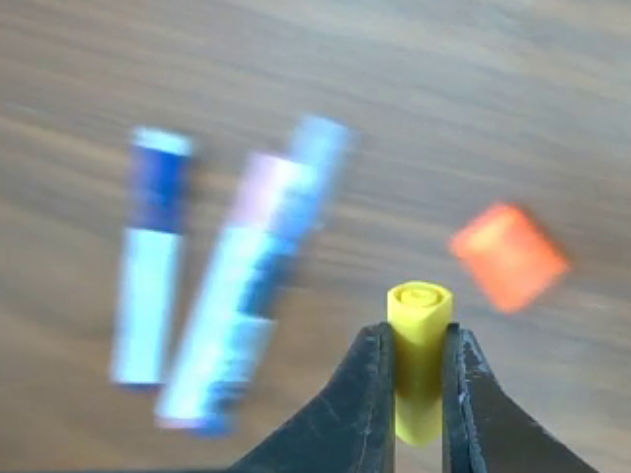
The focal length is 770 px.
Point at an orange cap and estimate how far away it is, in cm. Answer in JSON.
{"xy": [503, 250], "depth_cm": 26.9}
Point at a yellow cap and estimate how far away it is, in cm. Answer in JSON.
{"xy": [421, 308], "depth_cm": 14.1}
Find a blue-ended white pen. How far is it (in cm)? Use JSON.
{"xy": [162, 152], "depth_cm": 31.3}
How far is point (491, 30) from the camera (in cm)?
27.7
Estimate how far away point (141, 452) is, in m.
0.34
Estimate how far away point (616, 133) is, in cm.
26.8
